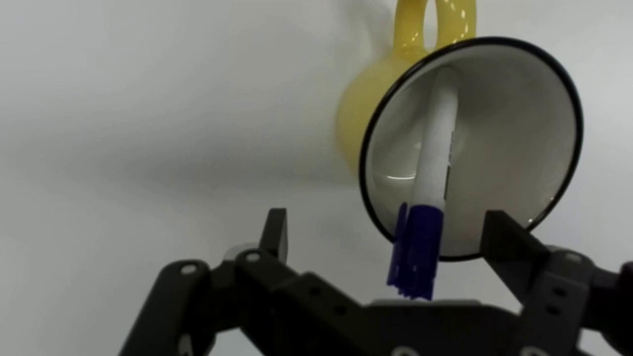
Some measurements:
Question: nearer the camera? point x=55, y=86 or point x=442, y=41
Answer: point x=442, y=41

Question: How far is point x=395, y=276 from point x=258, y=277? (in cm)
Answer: 6.4 centimeters

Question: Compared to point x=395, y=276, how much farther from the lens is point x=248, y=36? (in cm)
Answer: 5.7 centimeters

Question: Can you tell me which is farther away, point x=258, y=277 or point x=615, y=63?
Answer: point x=615, y=63

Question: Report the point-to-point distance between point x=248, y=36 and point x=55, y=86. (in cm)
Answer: 11.1 centimeters

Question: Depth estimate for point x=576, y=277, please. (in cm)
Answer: 10.3 centimeters

